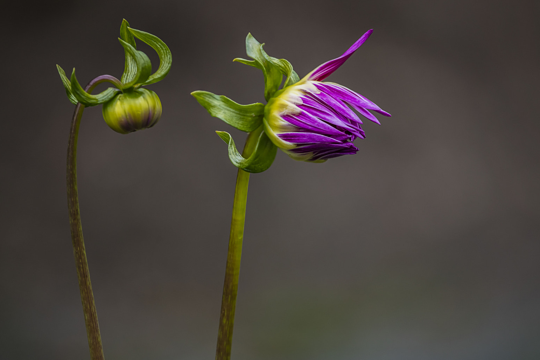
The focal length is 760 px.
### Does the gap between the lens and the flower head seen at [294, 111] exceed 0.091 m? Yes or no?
Yes.

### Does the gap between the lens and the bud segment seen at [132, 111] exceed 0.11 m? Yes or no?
Yes.

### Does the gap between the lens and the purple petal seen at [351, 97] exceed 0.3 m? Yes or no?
No.

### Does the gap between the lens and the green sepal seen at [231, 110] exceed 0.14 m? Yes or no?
Yes.

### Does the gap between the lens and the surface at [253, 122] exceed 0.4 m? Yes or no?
No.

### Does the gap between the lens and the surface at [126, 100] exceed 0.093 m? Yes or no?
Yes.

